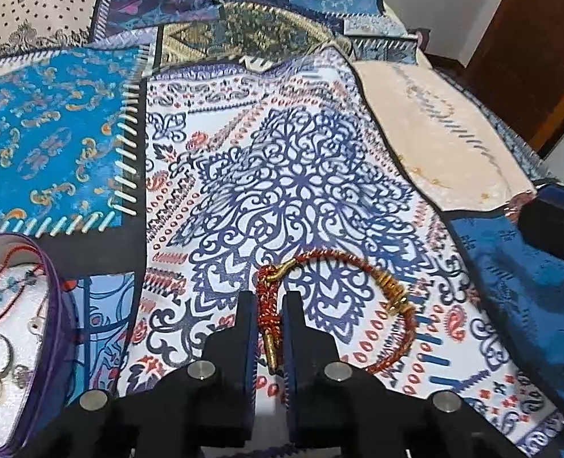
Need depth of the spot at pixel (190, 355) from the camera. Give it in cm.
roughly 11.4 centimeters

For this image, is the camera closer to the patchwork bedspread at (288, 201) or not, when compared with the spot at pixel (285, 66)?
yep

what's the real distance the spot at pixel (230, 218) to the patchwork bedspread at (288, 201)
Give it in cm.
roughly 2.7 centimeters

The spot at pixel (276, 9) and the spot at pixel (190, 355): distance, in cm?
roughly 45.6 centimeters

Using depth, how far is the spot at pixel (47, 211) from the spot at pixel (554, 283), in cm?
roughly 31.2 centimeters

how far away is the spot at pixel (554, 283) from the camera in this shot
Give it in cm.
roughly 16.8 centimeters

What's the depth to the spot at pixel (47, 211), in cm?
roughly 17.4 centimeters

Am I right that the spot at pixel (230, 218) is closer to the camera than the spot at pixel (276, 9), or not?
yep

